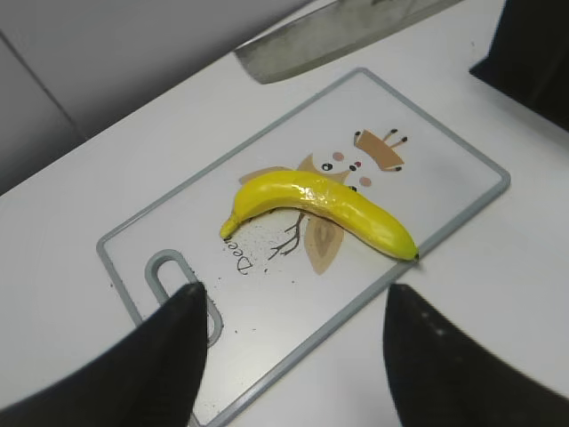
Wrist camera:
Estimate how far from the lens the spot at pixel <285, 135> is. [millimetres] Return JSON. Answer: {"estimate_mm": 489}
distance camera the spot at pixel <101, 219>
[millimetres] Return JSON. Answer: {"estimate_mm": 475}
What's the distance from my viewpoint to the spot at pixel <297, 348> (millimetres)? Return JSON. Answer: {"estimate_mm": 373}
From where the camera is, is the spot at pixel <268, 208> the more distant one compared to the spot at pixel <286, 386>? Return JSON. Answer: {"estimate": true}
From where this photo was taken, how far away is the spot at pixel <400, 172> (millimetres)? Return JSON. Answer: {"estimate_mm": 444}
Checking: how far is the spot at pixel <333, 363> from my camera right now (millimetres)? Return JSON. Answer: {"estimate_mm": 367}
Straight-line distance, the spot at pixel <333, 363> to the spot at pixel <286, 386> (millimetres)? Return JSON. Answer: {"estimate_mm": 43}
